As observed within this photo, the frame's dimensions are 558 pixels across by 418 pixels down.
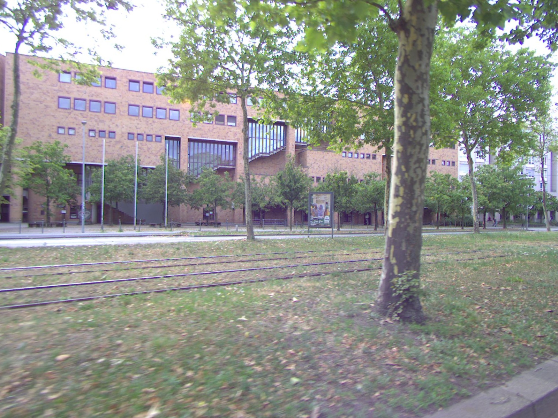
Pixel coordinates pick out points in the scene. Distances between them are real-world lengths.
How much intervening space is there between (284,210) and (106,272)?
4184 cm

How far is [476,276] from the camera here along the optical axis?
7.35 meters

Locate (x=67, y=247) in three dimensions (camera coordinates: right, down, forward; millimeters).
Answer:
(-7293, 1283, 11698)

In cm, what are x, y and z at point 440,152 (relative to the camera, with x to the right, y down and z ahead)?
(3086, -1044, 6630)

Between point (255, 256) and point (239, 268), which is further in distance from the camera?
point (255, 256)

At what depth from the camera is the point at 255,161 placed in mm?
57038

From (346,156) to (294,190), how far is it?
1139 inches

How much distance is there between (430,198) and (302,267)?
123 feet

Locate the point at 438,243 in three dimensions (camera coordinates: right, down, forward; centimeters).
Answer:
(766, 158, 1661)

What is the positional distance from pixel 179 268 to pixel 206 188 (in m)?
31.5

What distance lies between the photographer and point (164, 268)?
827 centimetres

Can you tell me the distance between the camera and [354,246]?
15.0 meters

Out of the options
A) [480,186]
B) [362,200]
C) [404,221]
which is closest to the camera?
[404,221]

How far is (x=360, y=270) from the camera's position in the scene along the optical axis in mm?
8592

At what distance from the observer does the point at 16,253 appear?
10.1 metres

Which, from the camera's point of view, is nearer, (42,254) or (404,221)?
(404,221)

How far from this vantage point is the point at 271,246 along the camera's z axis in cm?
1391

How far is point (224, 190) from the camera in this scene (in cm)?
3839

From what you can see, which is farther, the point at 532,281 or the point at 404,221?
the point at 532,281

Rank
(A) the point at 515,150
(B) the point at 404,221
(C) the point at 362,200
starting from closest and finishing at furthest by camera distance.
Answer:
(B) the point at 404,221 → (A) the point at 515,150 → (C) the point at 362,200

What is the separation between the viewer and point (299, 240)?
1635 cm

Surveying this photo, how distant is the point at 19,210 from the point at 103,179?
17.1 metres

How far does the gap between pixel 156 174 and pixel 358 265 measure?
30.6 metres
